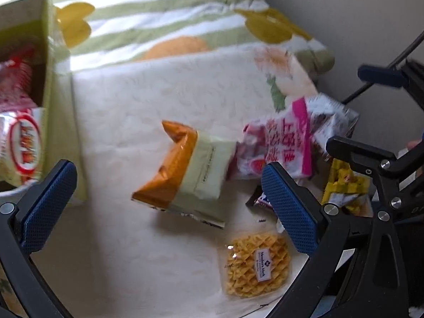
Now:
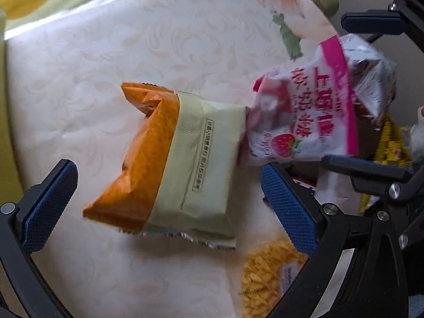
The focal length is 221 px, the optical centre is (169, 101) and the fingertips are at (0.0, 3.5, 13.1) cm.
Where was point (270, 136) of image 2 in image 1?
[250, 160]
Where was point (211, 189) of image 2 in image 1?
[211, 182]
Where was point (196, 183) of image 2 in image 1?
[203, 178]
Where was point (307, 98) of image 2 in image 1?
[276, 138]
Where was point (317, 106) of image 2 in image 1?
[283, 143]
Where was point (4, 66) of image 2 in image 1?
[72, 96]
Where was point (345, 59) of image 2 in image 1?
[307, 113]
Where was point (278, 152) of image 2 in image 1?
[255, 170]
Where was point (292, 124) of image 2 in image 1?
[265, 154]
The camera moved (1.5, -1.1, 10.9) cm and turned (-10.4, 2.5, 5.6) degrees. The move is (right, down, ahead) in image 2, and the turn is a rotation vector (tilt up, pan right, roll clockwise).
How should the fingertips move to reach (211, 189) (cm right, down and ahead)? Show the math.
In image 1: (211, 182)
Lens distortion: too large to triangulate
Estimated depth: about 13.3 cm
Right of the camera: about 2.7 cm
Down from the camera: about 5.7 cm
From the fingertips = (right, down, depth) - fingertips = (2.7, 5.7, 13.3) - (0.0, 3.5, 13.1) = (2.7, 2.2, 0.2) cm
Would the fingertips close on that exact spot? no
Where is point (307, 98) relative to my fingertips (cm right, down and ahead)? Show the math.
In image 1: (276, 138)
Lens distortion: too large to triangulate
Estimated depth: about 15.1 cm
Right of the camera: about 11.0 cm
Down from the camera: about -0.2 cm
From the fingertips = (right, down, depth) - fingertips = (11.0, -0.2, 15.1) - (0.0, 3.5, 13.1) = (11.0, -3.7, 2.0) cm
Would the fingertips close on that exact spot? no
